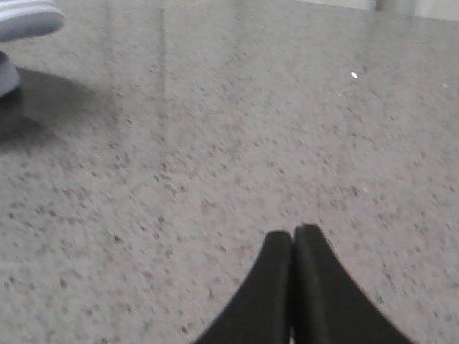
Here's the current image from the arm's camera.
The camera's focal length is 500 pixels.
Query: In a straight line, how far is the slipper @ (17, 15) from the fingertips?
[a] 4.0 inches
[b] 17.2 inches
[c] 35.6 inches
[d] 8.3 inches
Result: [d] 8.3 inches
